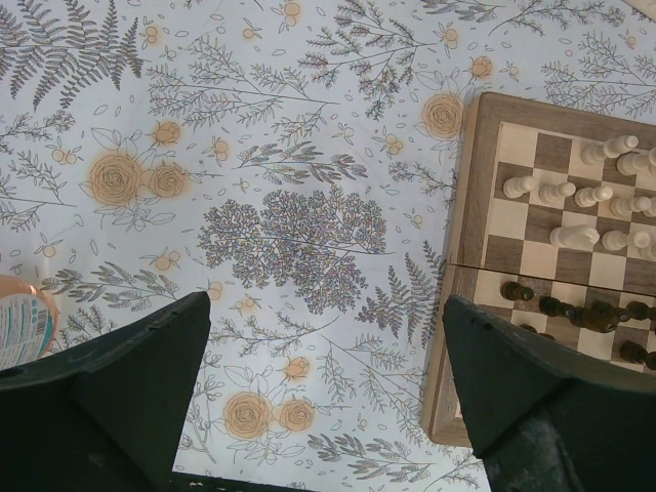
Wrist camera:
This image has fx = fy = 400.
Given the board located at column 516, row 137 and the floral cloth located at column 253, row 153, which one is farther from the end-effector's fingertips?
The board.

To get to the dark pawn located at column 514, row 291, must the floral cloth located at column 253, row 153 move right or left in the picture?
Right.

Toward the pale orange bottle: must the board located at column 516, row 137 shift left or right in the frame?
Left.

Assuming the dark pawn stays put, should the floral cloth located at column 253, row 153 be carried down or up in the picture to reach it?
Down.

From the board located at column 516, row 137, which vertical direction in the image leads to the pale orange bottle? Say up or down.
Down.

